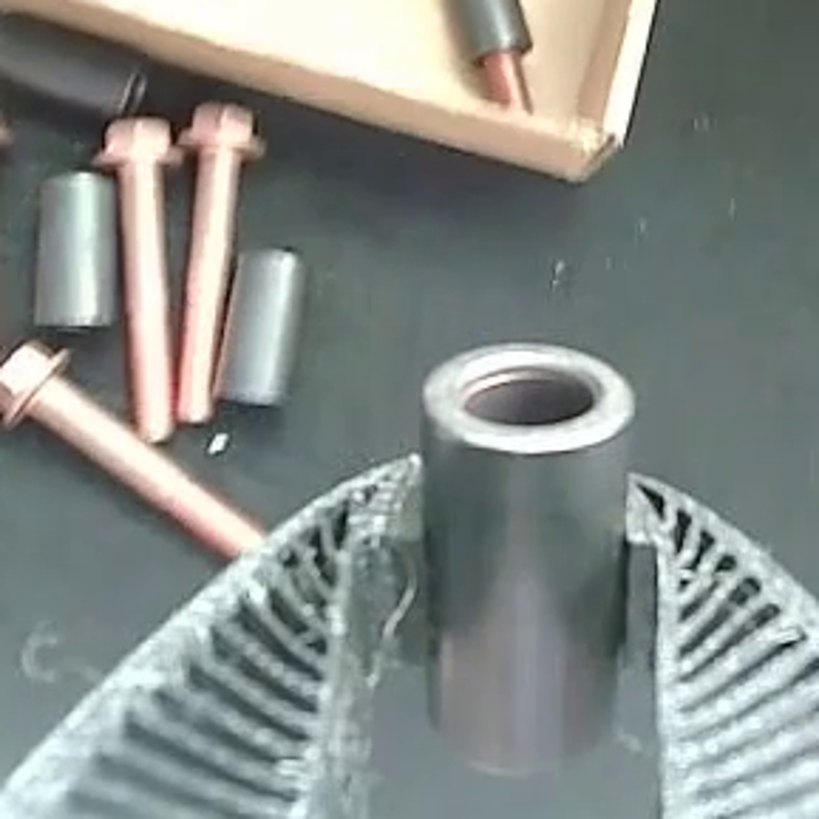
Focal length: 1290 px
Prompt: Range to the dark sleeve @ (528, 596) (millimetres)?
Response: ~117 mm.

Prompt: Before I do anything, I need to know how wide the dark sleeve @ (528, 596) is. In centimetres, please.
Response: ~1.9 cm.

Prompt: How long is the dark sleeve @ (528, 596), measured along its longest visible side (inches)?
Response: ~1.6 in.

